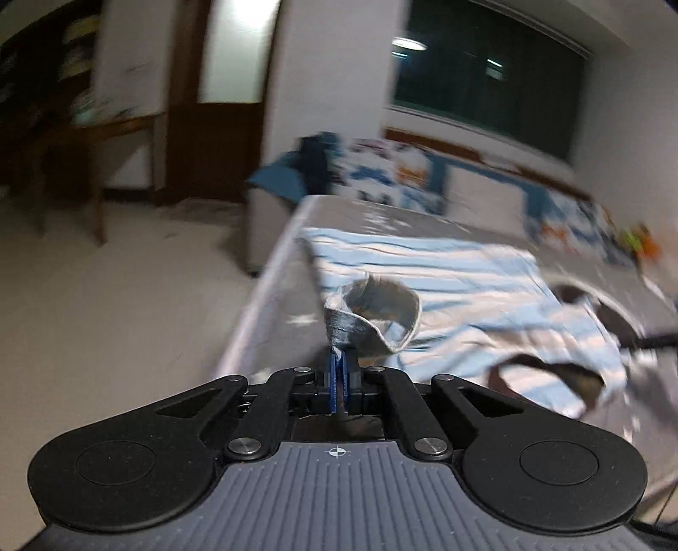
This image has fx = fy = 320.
**Estimate the camera's range to the surface at (342, 254). I need it in meters. Leave out the unit.**
0.43

**Estimate the camera's range to the surface at (464, 76). I need it in meters. Leave out the unit.**
2.30

**Estimate the camera's range to the surface at (177, 352). I need it in meters. Leave out the unit.**
1.12

**Estimate the camera's range to the surface at (295, 64). I need it in meters. Leave out the unit.**
1.81

**Estimate the camera's range to the surface at (473, 218). I need it in meters. Leave out the unit.**
1.86

